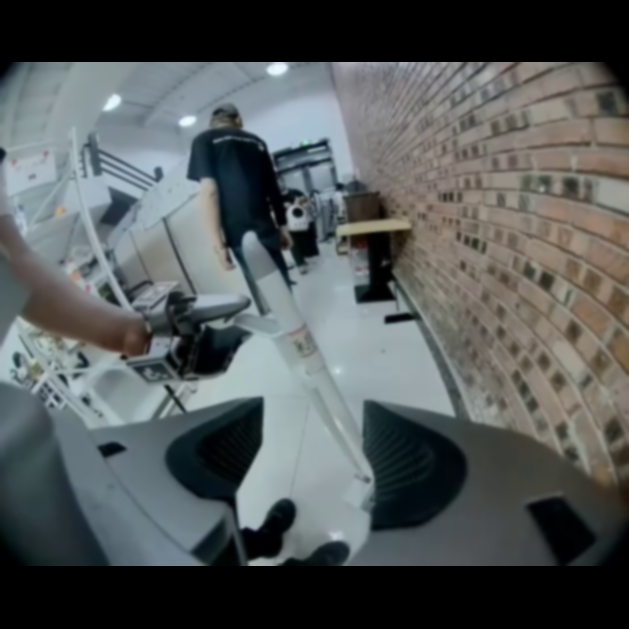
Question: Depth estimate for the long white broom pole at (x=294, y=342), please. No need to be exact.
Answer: about 0.15 m

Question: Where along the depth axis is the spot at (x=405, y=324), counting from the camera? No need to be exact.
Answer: about 1.26 m

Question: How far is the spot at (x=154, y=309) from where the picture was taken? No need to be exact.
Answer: about 0.17 m

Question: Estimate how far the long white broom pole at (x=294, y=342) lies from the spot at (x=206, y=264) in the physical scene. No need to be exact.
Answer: about 1.90 m

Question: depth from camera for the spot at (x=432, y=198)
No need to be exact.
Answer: about 0.73 m

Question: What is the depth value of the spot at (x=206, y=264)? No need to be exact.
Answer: about 1.59 m

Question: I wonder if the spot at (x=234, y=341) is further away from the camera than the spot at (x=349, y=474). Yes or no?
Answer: no

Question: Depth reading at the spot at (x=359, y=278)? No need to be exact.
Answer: about 1.92 m

